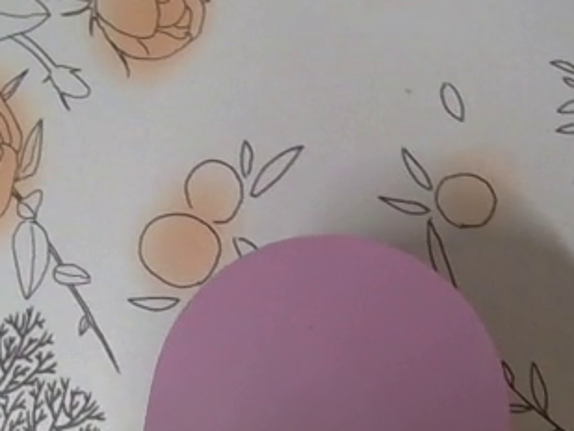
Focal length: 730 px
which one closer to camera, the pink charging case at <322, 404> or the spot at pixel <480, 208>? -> The pink charging case at <322, 404>.
